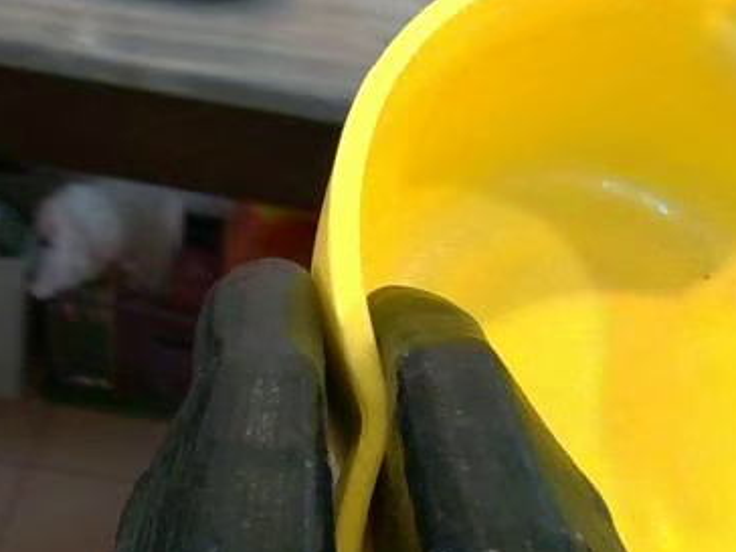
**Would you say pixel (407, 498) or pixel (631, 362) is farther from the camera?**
pixel (631, 362)

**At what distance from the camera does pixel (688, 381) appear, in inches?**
5.8

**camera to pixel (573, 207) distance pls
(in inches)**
5.8

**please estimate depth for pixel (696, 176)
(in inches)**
6.0

